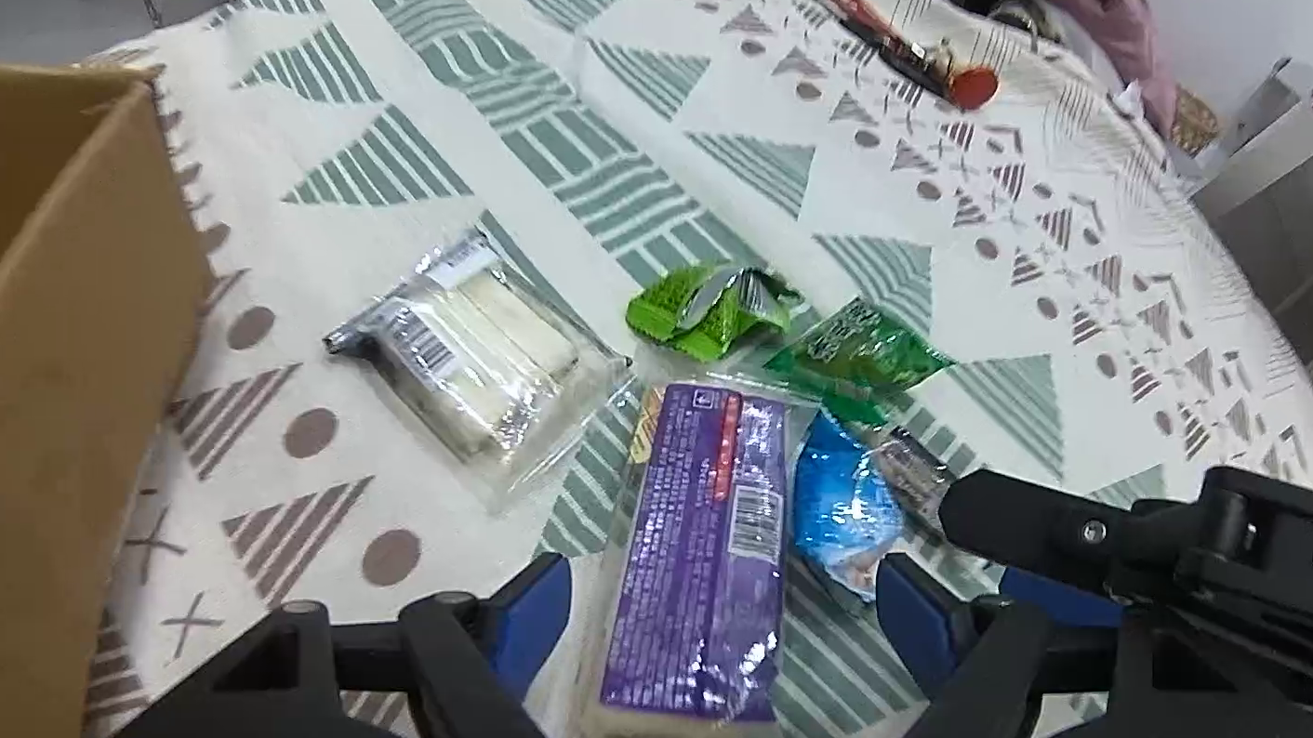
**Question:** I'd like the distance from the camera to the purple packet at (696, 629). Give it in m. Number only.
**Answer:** 0.164

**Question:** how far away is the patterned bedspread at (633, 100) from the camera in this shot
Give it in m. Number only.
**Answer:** 0.321

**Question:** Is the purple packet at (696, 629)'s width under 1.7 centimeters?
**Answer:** no

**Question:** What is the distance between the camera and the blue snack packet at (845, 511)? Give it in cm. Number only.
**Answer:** 20.1

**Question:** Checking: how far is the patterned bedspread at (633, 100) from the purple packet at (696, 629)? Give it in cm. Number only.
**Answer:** 26.2

